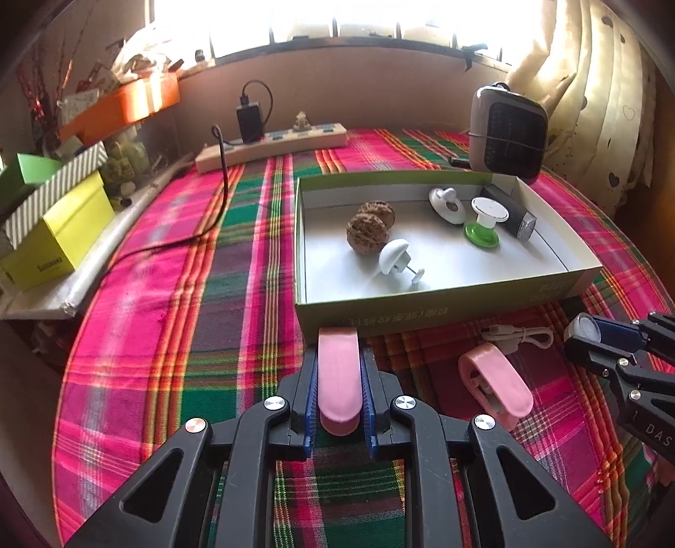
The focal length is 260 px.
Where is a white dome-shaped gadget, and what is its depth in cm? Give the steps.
Pixel: (395, 257)
Endpoints: (383, 273), (410, 258)
Size in the image = sqrt((410 - 383)**2 + (273 - 258)**2) = 31 px
Actual size ~ 2.0 cm
Depth = focal length * actual size / size in the image = 260 * 2.0 / 31 = 16.8 cm
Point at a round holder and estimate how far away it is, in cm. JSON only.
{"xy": [490, 212], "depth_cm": 17.3}
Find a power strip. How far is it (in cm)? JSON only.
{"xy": [329, 135], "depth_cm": 35.8}
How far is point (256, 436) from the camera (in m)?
0.062
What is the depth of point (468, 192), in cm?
23.2
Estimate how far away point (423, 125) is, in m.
0.500
